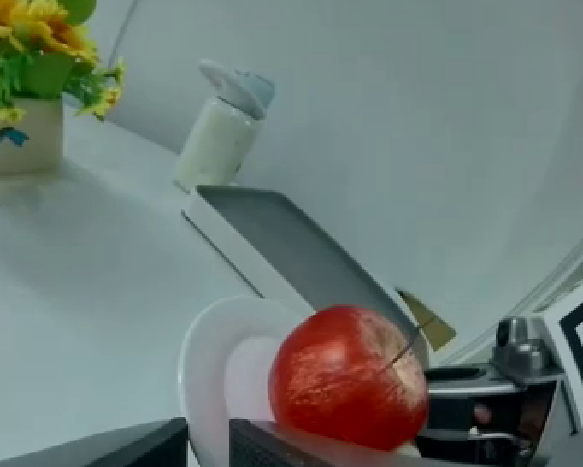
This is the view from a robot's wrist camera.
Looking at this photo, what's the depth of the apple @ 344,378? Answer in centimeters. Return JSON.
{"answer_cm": 11.0}
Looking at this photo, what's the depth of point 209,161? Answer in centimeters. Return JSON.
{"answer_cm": 33.4}
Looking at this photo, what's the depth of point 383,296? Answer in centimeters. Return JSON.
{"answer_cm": 46.3}
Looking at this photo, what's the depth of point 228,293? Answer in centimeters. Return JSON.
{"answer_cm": 23.3}
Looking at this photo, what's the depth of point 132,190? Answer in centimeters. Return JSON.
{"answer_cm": 26.9}
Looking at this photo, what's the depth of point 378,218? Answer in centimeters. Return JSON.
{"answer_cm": 77.5}
